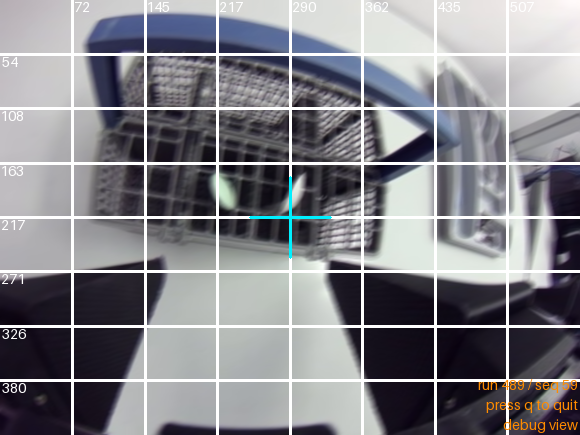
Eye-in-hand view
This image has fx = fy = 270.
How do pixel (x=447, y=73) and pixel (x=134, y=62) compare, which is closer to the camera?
pixel (x=134, y=62)
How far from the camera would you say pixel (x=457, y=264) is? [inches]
around 17.3 inches
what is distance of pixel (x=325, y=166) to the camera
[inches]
around 8.3 inches
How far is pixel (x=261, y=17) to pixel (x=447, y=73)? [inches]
around 14.9 inches
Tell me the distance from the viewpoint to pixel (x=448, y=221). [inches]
around 15.8 inches
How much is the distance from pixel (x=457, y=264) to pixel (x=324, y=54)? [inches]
around 18.9 inches
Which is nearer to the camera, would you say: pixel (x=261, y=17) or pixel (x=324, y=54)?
pixel (x=324, y=54)
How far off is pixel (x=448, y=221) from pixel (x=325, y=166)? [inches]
around 12.2 inches
